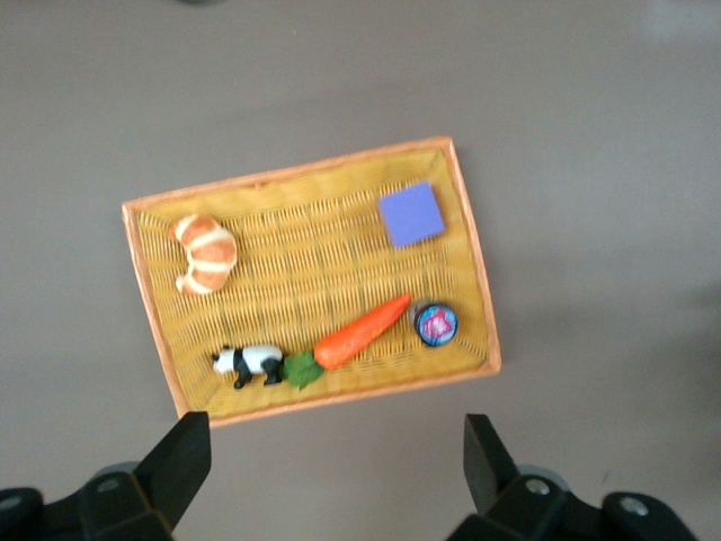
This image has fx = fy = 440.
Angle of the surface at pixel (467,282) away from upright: 22 deg
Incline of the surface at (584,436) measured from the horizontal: 0 deg
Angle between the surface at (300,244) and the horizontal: 0 deg
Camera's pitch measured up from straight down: 3 deg
